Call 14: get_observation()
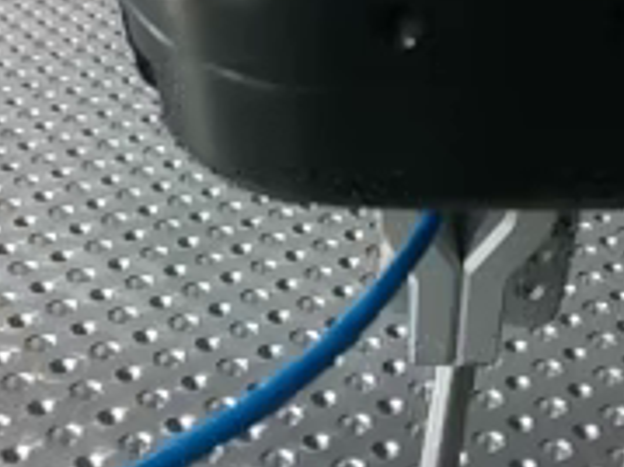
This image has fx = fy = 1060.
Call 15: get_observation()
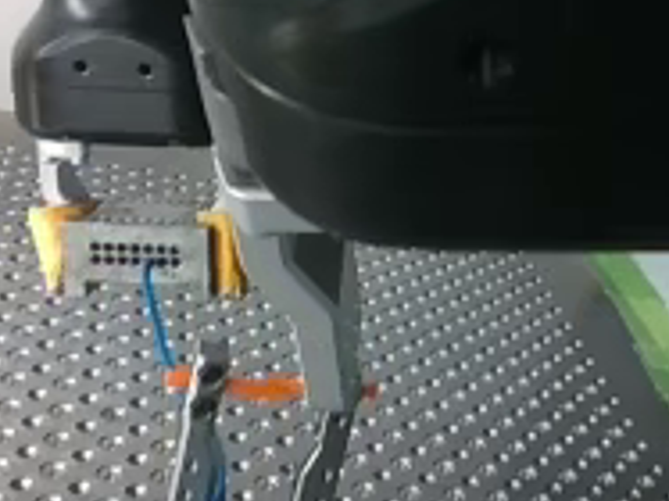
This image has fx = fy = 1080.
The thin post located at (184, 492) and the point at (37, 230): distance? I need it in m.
0.175
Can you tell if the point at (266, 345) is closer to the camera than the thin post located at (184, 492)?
No.
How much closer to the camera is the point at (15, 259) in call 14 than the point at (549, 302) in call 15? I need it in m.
0.279
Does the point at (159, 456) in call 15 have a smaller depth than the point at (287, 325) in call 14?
No.
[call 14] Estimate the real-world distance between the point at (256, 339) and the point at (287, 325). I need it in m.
0.013
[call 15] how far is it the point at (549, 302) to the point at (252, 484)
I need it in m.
0.282
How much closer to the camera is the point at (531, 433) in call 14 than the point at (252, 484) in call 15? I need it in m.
0.124
